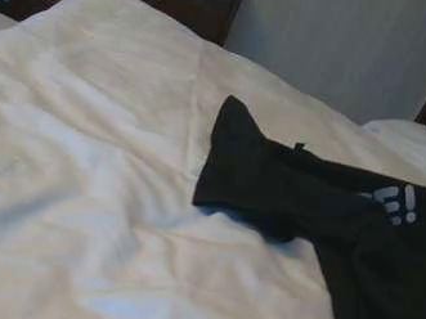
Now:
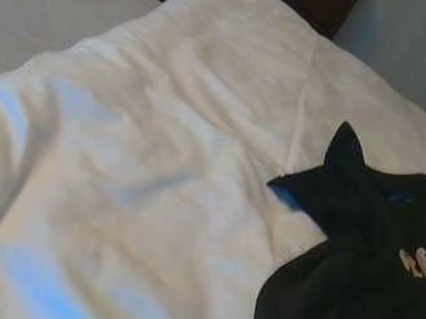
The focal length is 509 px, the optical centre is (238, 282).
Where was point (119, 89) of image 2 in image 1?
out of view
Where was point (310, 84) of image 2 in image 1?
[201, 84]
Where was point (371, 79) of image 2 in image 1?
[266, 76]
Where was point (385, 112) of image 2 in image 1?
[286, 106]
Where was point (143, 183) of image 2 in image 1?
out of view
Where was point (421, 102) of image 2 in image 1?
[319, 99]
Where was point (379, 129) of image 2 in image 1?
[283, 122]
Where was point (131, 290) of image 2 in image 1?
out of view
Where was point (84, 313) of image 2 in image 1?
out of view
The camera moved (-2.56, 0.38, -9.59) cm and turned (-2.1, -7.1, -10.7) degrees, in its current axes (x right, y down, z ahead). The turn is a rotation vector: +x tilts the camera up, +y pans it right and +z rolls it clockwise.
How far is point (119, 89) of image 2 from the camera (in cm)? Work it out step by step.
Same point in image 1: out of view, so can't triangulate
Depth ~ 53.0 cm
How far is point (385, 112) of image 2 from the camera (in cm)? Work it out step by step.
Same point in image 1: (286, 106)
Lens distortion: small
With the camera's turn undone = (286, 106) rotated by (2.1, 7.1, 10.7) degrees = (387, 99)
Parallax in y = 99 - 112 = -13 px
Pixels from centre = 99 - 282 = -183 px
Depth = (focal length * move down - pixels from centre * move ahead) / parallax = (509 * 0.38 - (-183) * (-9.59)) / (-13) = (193.42 - 1754.97) / (-13) = -1561.55 / (-13) = 120.1 cm
